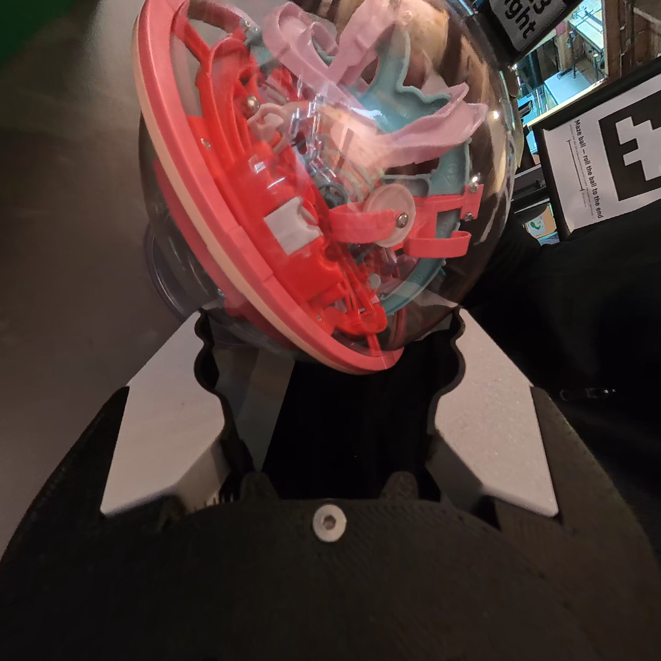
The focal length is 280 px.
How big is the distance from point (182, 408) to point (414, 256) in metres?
0.085

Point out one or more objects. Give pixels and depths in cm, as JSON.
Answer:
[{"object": "printed sheet", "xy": [608, 161], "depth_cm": 50.0}, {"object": "grey table", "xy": [64, 221], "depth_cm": 13.2}, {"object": "maze ball", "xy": [322, 171], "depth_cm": 8.0}]

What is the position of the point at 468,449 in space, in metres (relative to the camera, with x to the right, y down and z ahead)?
(0.032, 0.028, 0.065)

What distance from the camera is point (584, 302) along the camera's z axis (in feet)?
0.781

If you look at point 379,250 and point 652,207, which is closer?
point 379,250

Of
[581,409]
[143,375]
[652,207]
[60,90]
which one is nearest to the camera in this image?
[143,375]

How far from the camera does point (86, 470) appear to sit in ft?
0.201

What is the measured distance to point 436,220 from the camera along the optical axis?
9.3 centimetres

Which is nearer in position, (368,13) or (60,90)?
(368,13)

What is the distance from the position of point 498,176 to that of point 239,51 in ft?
0.302

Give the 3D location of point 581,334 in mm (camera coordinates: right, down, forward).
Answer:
(211, 3, 233)

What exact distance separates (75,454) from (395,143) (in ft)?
0.388

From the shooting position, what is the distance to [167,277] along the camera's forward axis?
0.160 m

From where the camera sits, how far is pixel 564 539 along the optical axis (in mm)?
50

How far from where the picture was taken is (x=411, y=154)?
86 millimetres

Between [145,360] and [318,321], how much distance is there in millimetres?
111

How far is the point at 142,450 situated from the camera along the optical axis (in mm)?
65

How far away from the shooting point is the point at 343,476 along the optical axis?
0.233m
